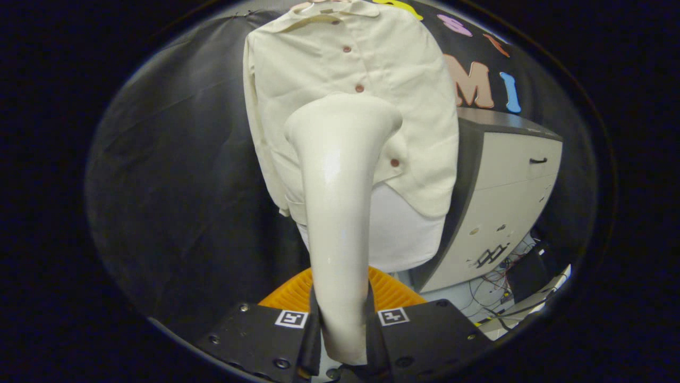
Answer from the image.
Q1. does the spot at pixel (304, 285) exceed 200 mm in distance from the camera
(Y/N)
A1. N

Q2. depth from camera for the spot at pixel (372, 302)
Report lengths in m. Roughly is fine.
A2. About 0.08 m.

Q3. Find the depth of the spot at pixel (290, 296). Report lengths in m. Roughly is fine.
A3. Close to 0.09 m.

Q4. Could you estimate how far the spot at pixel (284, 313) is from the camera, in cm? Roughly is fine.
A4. Depth: 6 cm.

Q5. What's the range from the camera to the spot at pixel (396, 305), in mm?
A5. Approximately 76 mm.

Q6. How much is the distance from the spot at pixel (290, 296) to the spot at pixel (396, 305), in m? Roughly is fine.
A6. Looks like 0.06 m.

